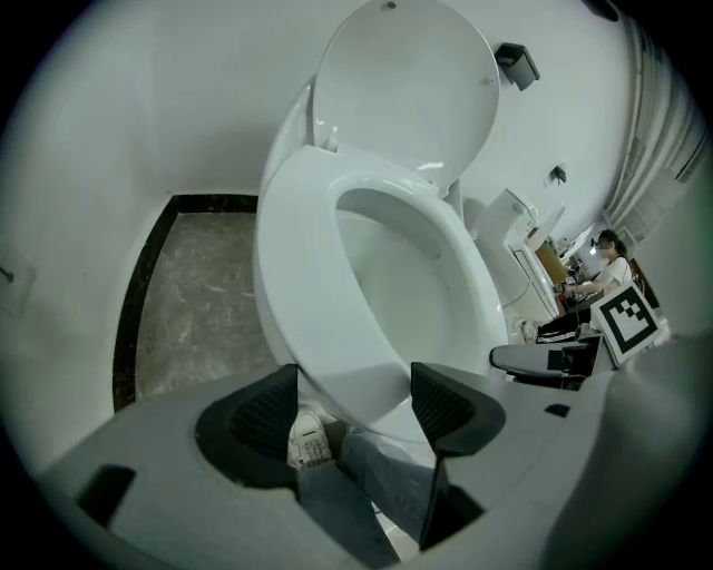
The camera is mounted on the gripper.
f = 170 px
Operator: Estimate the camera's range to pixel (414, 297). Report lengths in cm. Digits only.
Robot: 35.0
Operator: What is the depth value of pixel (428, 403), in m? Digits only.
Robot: 0.068
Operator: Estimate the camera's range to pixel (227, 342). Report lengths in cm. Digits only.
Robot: 39.4
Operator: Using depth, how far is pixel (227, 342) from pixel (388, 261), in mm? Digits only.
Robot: 491
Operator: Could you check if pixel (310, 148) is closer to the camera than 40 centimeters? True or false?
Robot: true
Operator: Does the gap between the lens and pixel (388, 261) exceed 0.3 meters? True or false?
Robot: true
